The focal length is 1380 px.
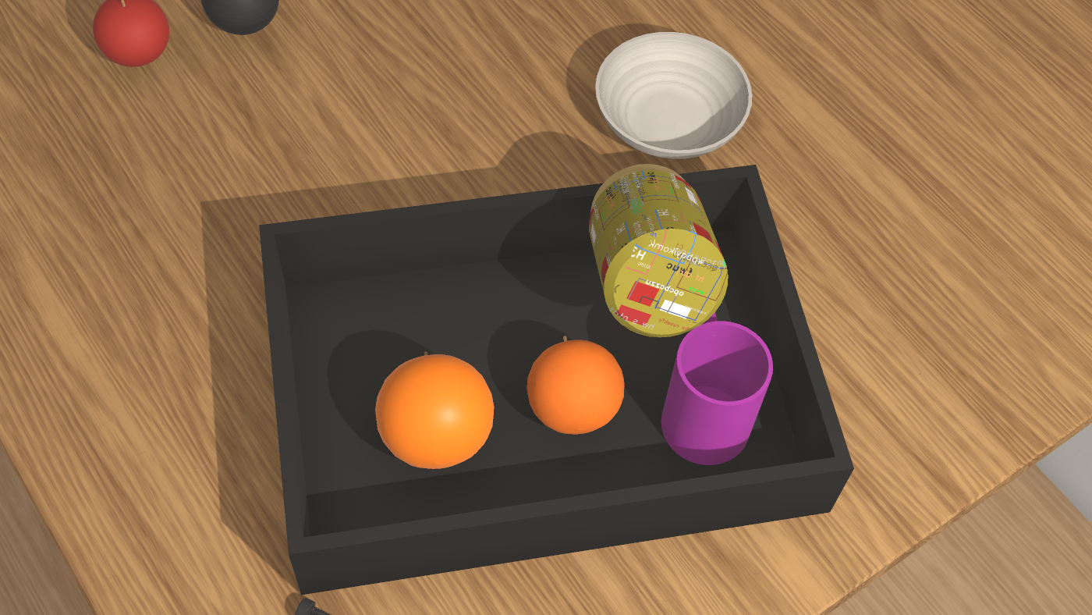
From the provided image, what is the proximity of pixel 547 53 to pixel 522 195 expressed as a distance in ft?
0.734

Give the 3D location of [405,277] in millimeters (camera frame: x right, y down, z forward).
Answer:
(-110, -24, 1083)

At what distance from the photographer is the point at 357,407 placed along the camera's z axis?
1.022 meters

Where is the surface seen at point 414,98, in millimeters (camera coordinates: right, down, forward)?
(-113, -179, 1182)

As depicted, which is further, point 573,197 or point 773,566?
point 573,197

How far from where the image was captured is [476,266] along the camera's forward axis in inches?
42.98

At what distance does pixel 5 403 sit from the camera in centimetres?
101.5

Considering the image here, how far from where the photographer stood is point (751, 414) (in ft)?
3.137

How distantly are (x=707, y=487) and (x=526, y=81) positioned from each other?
43.7 centimetres

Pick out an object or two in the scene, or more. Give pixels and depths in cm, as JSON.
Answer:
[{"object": "jar", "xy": [656, 252], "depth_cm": 92.1}, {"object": "mug", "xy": [717, 375], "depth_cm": 102.3}]

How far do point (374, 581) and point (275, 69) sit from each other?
476 millimetres

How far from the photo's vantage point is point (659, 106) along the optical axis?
1184mm

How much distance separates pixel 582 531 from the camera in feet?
3.089

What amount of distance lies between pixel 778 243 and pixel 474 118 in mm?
298

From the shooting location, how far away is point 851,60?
1226mm

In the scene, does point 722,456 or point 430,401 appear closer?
point 430,401

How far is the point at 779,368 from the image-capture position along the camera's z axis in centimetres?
103.9
